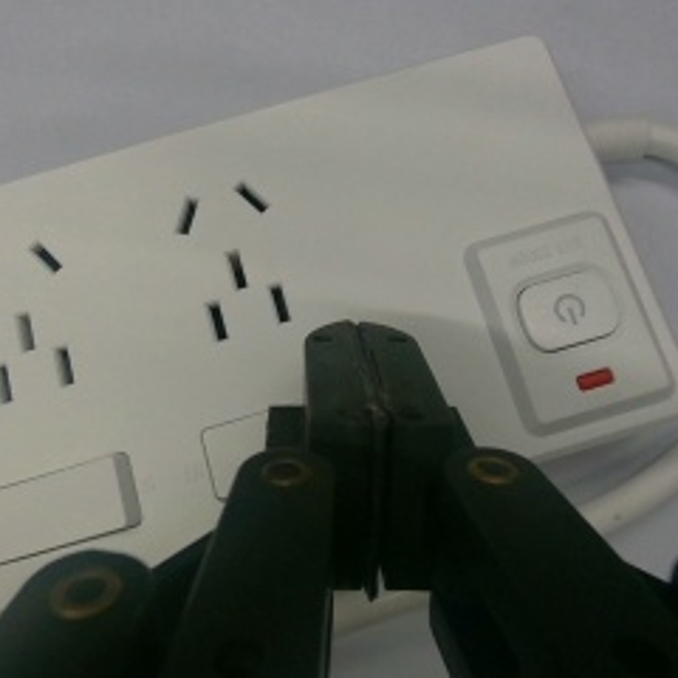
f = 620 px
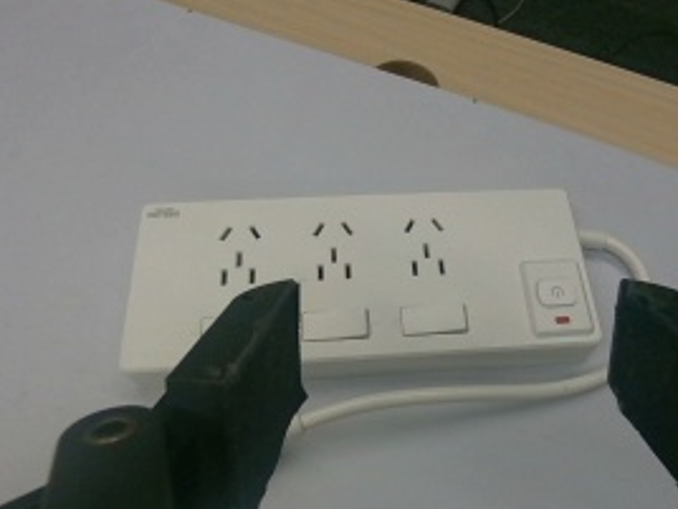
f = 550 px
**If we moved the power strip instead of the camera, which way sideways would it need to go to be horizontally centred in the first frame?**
Right.

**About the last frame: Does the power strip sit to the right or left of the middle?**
Right.

